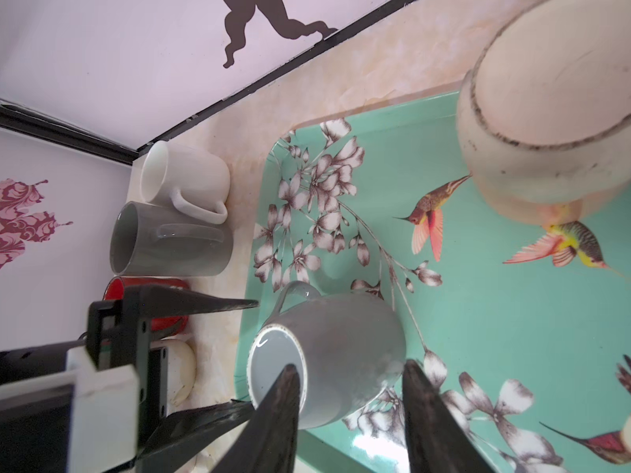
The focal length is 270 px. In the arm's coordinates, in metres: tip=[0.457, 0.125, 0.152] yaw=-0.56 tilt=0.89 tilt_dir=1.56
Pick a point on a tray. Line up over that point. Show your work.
Tray: at (531, 330)
Going straight down, the gripper lands at: (446, 339)
Gap right in the picture ≈ 0.057 m
Gap up in the picture ≈ 0.010 m
Picture right, in the arm's axes = (cos(yaw), sin(yaw)) = (cos(-0.56), sin(-0.56)) = (0.847, -0.531)
Picture up, in the arm's axes = (-sin(yaw), cos(yaw)) = (0.531, 0.847)
Move = gap right * picture right + gap up * picture up = 0.057 * (0.847, -0.531) + 0.010 * (0.531, 0.847) = (0.054, -0.022) m
Goal = tip + move = (0.457, 0.125) + (0.054, -0.022) = (0.511, 0.103) m
Distance to move = sqrt(0.054^2 + (-0.022)^2) = 0.058 m
Lined up to begin with (within 0.02 m)? 0.058 >= 0.02, so no
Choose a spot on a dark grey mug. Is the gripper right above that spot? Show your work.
Dark grey mug: at (161, 243)
Going straight down, the gripper lands at: (446, 339)
Gap right in the picture ≈ -0.286 m
Gap up in the picture ≈ 0.085 m
Picture right, in the arm's axes = (cos(yaw), sin(yaw)) = (cos(-0.56), sin(-0.56)) = (0.847, -0.531)
Picture up, in the arm's axes = (-sin(yaw), cos(yaw)) = (0.531, 0.847)
Move = gap right * picture right + gap up * picture up = -0.286 * (0.847, -0.531) + 0.085 * (0.531, 0.847) = (-0.197, 0.224) m
Goal = tip + move = (0.457, 0.125) + (-0.197, 0.224) = (0.260, 0.349) m
Distance to move = sqrt((-0.197)^2 + 0.224^2) = 0.298 m
Lined up (within 0.02 m)? 0.298 >= 0.02, so no
